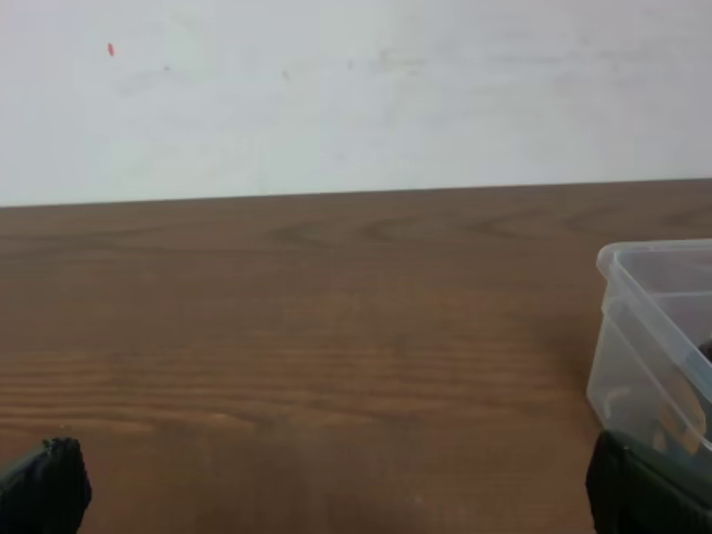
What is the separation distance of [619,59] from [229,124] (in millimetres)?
411

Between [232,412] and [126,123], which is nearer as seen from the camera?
[232,412]

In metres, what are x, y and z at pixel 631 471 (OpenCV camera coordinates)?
(0.043, 0.032, 0.084)

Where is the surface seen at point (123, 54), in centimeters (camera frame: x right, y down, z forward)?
(-23.8, -21.7, 52.9)

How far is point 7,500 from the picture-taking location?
70 mm

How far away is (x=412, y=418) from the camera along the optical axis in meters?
0.326

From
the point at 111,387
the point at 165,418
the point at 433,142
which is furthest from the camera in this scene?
the point at 433,142

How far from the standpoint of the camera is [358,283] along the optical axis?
45.7 cm

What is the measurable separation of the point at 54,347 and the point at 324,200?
0.323 metres

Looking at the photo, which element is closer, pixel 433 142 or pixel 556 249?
pixel 556 249

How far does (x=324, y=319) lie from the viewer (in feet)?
1.353

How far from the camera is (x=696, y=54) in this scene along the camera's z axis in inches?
22.06

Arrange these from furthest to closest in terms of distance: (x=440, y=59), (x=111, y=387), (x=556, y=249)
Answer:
1. (x=440, y=59)
2. (x=556, y=249)
3. (x=111, y=387)

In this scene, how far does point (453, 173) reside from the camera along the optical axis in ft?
2.014

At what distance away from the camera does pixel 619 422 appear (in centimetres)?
29.6

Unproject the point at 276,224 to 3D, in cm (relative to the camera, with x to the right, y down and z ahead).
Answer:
(-8.4, -4.4, 55.5)

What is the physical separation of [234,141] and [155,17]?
142 mm

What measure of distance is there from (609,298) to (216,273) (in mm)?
320

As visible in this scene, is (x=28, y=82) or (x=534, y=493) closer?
(x=534, y=493)

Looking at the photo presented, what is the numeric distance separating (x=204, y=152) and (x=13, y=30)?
0.220 m

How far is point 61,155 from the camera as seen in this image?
0.580 metres

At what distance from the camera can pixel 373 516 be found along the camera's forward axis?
0.882ft

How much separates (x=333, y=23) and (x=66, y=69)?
0.923 feet
